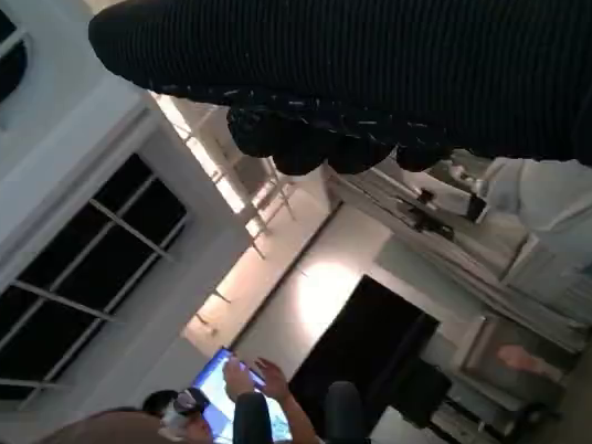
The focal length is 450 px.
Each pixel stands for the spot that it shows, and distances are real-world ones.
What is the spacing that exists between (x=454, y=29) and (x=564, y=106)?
17 millimetres

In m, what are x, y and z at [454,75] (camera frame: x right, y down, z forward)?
(0.022, -0.020, 0.060)

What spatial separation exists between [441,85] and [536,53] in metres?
0.012

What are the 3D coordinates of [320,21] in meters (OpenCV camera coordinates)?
(0.004, -0.030, 0.065)

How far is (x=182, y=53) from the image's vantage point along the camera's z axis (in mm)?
77

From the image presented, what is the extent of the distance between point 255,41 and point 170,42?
0.017 m

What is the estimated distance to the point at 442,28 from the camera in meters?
0.059

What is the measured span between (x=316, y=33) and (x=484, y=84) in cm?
2.5

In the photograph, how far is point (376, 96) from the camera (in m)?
0.066

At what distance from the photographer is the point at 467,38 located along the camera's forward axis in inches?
2.27

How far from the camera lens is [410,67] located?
0.062 m

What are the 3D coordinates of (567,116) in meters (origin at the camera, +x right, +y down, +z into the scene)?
(0.034, -0.013, 0.055)

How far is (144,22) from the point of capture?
0.260ft

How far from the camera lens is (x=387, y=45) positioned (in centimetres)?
6.3

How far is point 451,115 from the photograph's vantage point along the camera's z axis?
6.3 cm

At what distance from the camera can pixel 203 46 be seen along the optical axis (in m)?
0.075
